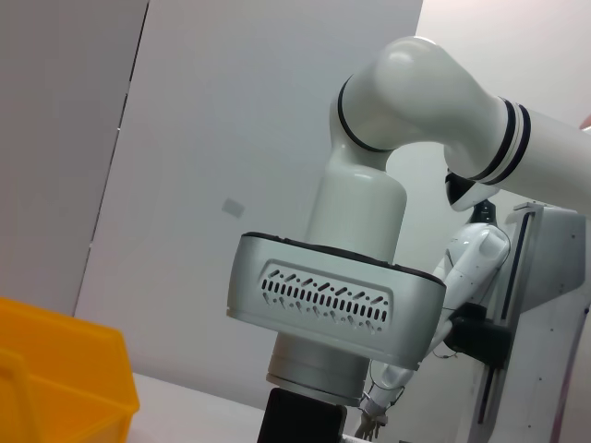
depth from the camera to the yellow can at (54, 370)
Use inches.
20 in.
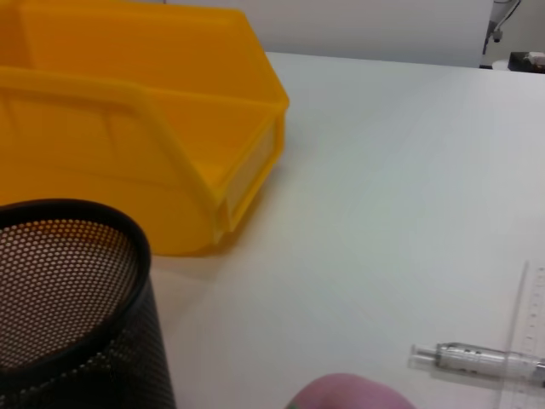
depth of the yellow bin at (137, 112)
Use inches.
10 in.
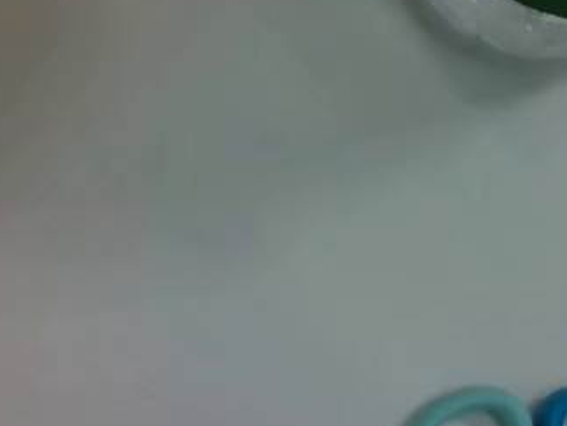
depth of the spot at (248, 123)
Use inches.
8 in.
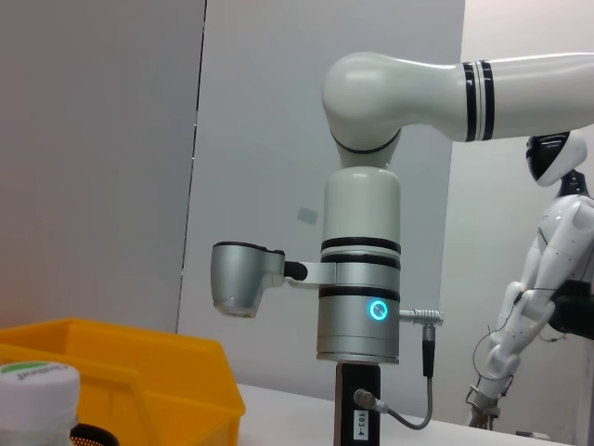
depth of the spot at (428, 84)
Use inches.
16 in.
